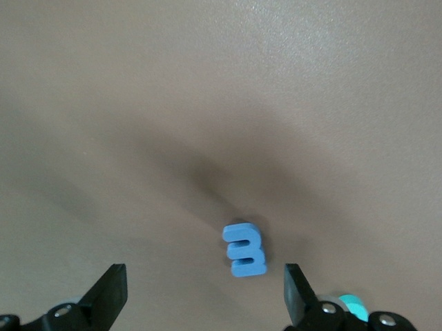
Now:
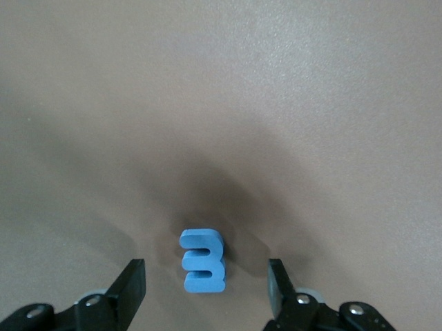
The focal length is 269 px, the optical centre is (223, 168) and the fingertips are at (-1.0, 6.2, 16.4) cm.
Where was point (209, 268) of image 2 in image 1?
[250, 255]
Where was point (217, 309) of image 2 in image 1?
[262, 288]
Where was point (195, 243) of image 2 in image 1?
[236, 236]
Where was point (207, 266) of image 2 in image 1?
[249, 254]
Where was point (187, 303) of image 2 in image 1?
[236, 286]
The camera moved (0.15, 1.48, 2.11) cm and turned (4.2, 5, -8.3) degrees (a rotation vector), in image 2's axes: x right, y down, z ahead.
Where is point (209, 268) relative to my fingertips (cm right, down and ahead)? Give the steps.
Match in image 1: (250, 255)
Lens distortion: small, but the parallax is too slight for a reliable depth
Depth by eye ≈ 15.0 cm
Right of the camera = (x - centre x) × depth / focal length = (209 - 223) × 15.0 / 269 = -0.8 cm
Down from the camera = (y - centre y) × depth / focal length = (268 - 168) × 15.0 / 269 = 5.6 cm
Offset = (right, down, depth) - fingertips = (-0.8, 5.6, 15.0) - (-1.0, 6.2, 16.4) = (0.2, -0.6, -1.4) cm
Between the fingers? yes
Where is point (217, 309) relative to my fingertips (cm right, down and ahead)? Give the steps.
Match in image 1: (262, 288)
Lens distortion: small
Without the rotation = (262, 288) rotated by (-4.2, -5, 8.3) degrees = (220, 314)
Shift in y = 314 - 309 = 5 px, too small to triangulate
Depth by eye ≈ 16.1 cm
Right of the camera ≈ -0.4 cm
Down from the camera ≈ 8.6 cm
Offset = (right, down, depth) - fingertips = (-0.4, 8.6, 16.1) - (-1.0, 6.2, 16.4) = (0.6, 2.4, -0.3) cm
Between the fingers? no
